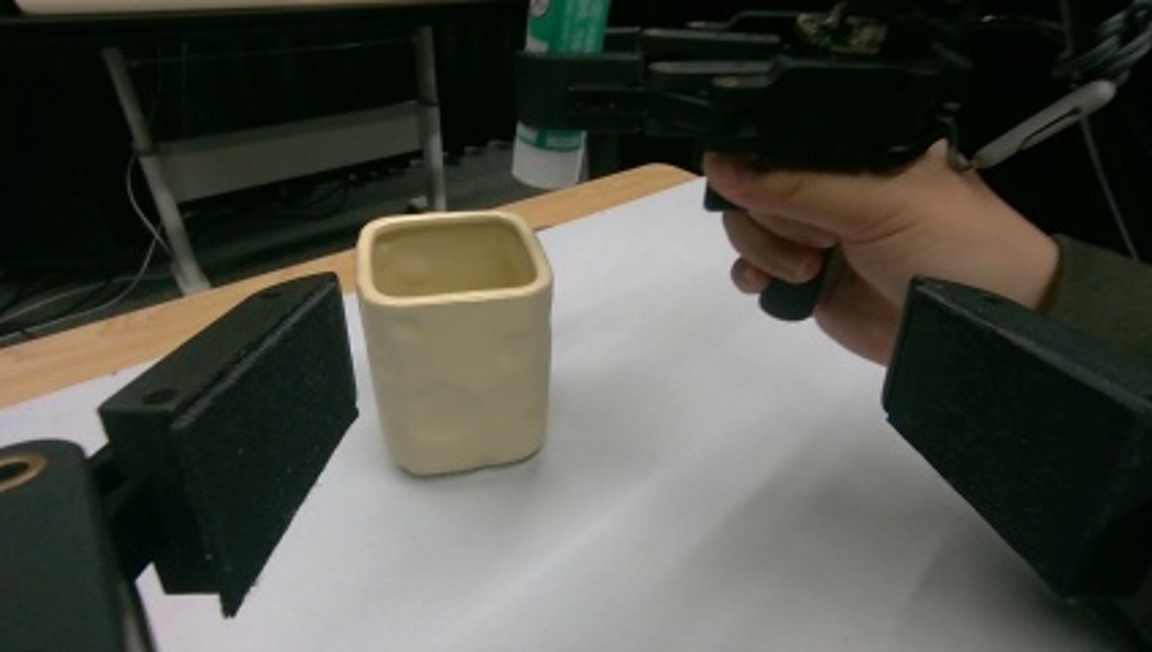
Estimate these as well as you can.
Of the cup seen at (455, 270) and the glue stick seen at (550, 169), the one farther from the camera is the cup.
The true width of the cup seen at (455, 270) is seventy-eight millimetres.
The distance from the cup seen at (455, 270) to the glue stick seen at (550, 169) is one hundred two millimetres.
Judging from the image, the cup seen at (455, 270) is about one hundred twenty-nine millimetres long.
